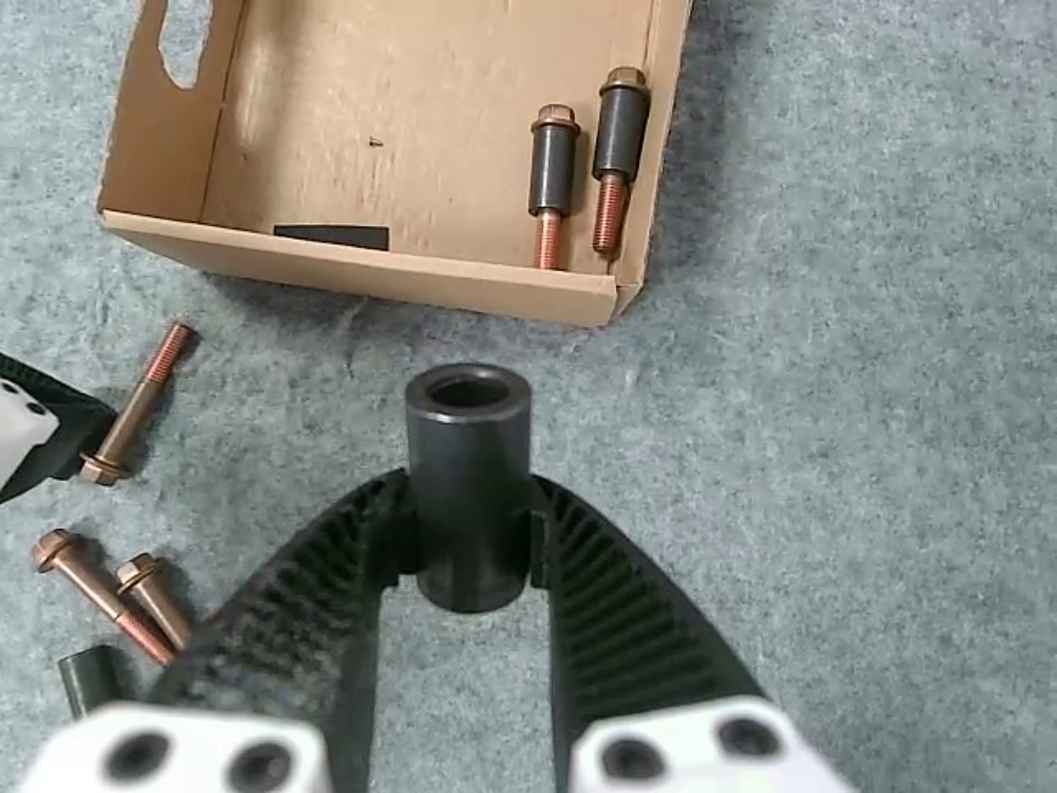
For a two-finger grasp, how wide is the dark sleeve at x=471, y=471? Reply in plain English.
The dark sleeve at x=471, y=471 is approximately 2.0 centimeters in width.
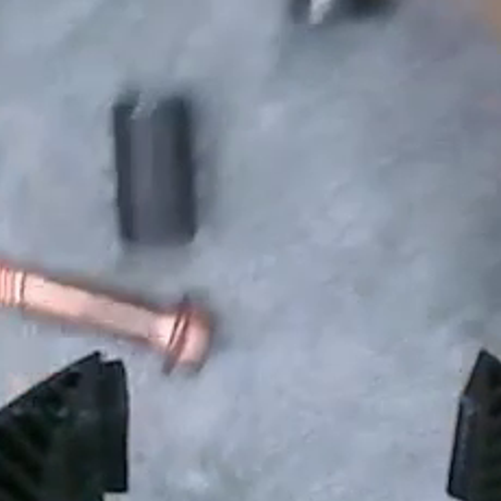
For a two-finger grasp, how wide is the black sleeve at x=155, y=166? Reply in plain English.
The black sleeve at x=155, y=166 is approximately 1.8 centimeters in width.
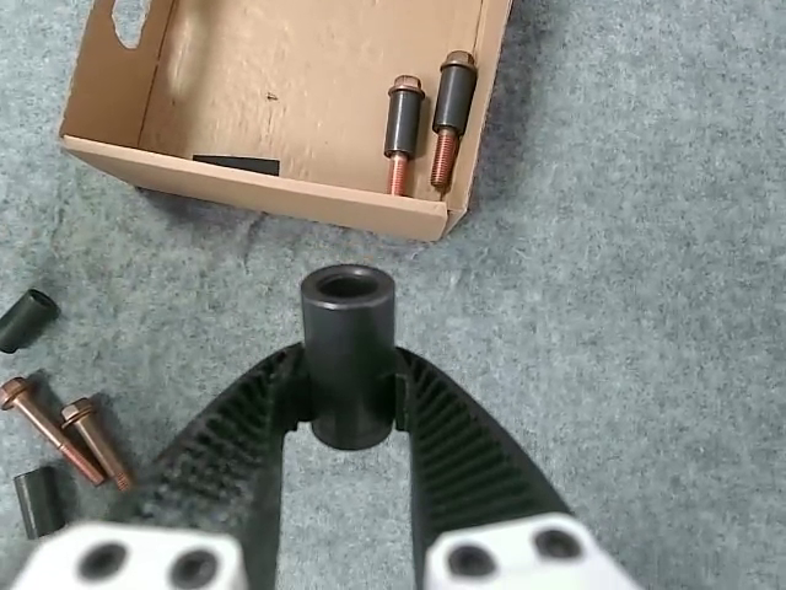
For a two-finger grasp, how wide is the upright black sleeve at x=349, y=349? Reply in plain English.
The upright black sleeve at x=349, y=349 is approximately 2.1 centimeters in width.
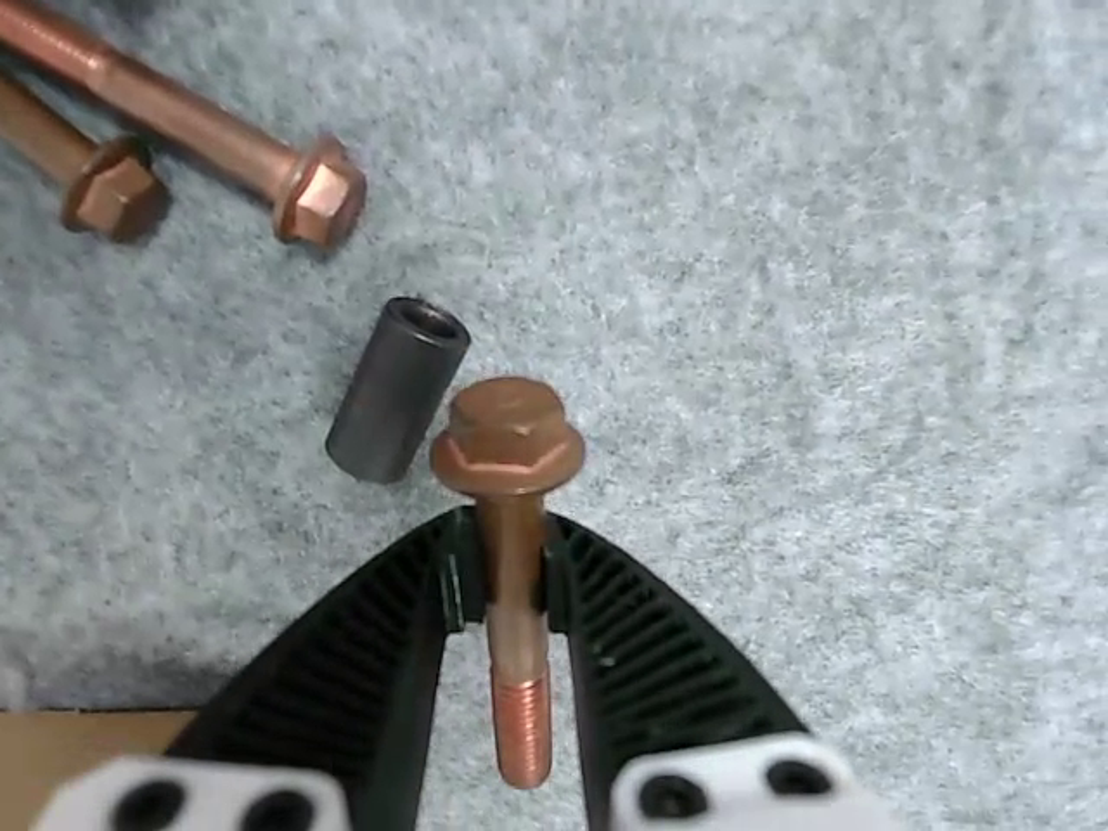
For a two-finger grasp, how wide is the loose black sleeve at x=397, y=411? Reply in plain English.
The loose black sleeve at x=397, y=411 is approximately 1.8 centimeters in width.
